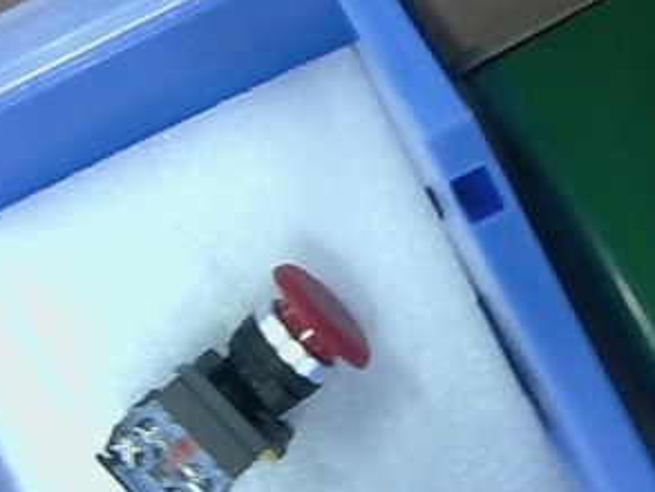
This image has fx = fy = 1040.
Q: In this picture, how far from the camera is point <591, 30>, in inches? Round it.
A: It's about 11 in away.
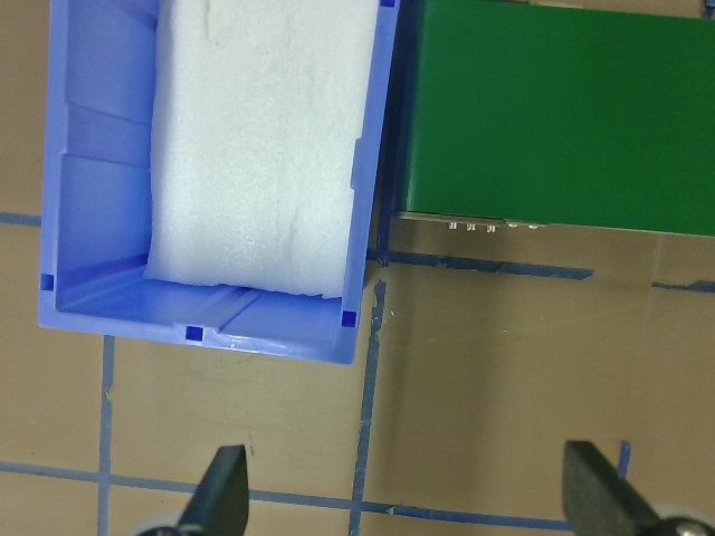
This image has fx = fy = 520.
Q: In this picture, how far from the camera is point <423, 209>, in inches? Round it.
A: It's about 15 in away.
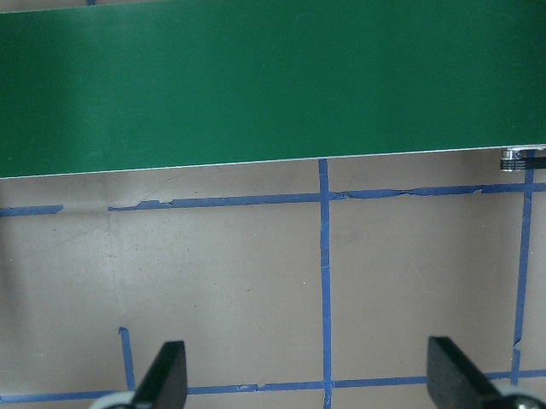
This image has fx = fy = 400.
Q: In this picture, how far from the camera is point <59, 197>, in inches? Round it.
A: It's about 18 in away.
